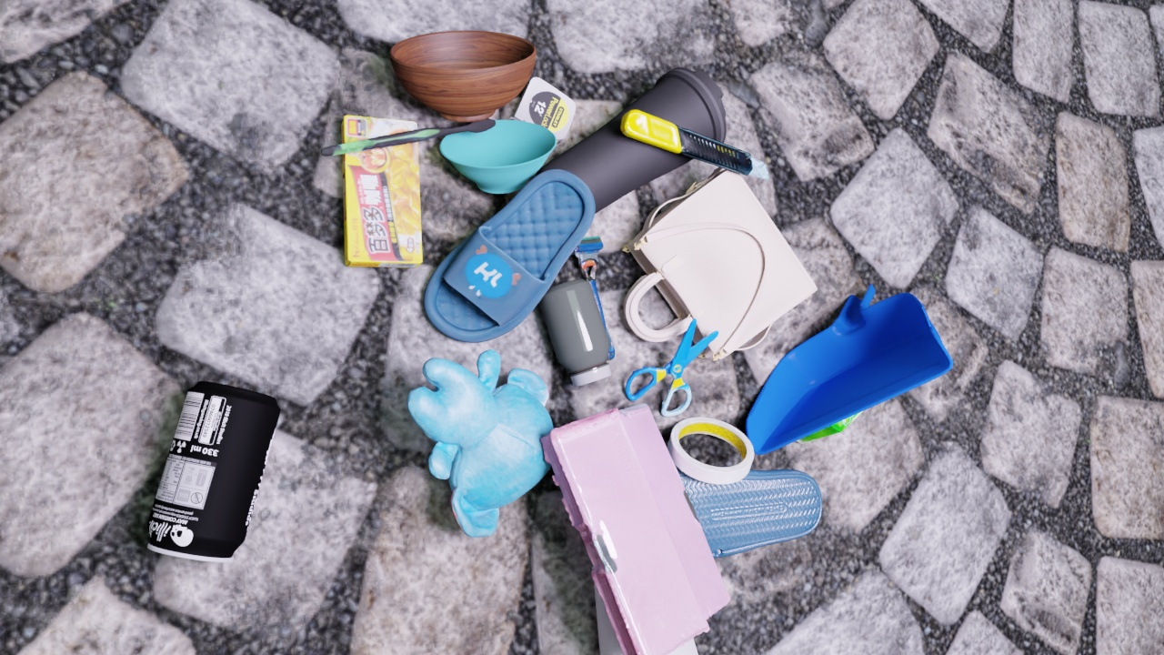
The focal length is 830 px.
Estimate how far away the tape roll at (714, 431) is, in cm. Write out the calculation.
Edges: (668, 448), (753, 448)
Actual size across the view: about 9.5 cm
Size in pixels = 753 - 668 = 85 px
Depth = focal length * actual size / size in pixels = 830 * 9.5 / 85 = 92.8 cm
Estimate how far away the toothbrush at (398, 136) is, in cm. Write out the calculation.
Edges: (321, 151), (495, 122)
Actual size across the view: about 18.1 cm
Size in pixels = sqrt((495 - 321)^2 + (151 - 122)^2) = 176 px
Depth = focal length * actual size / size in pixels = 830 * 18.1 / 176 = 85.4 cm
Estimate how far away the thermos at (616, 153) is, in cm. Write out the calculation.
Edges: (542, 172), (721, 92)
Actual size across the view: about 22.0 cm
Size in pixels = sqrt((721 - 542)^2 + (172 - 92)^2) = 196 px
Depth = focal length * actual size / size in pixels = 830 * 22.0 / 196 = 93.2 cm
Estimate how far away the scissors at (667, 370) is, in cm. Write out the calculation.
Edges: (696, 324), (661, 404)
Actual size across the view: about 9.8 cm
Size in pixels = sqrt((696 - 661)^2 + (404 - 324)^2) = 87 px
Depth = focal length * actual size / size in pixels = 830 * 9.8 / 87 = 93.5 cm
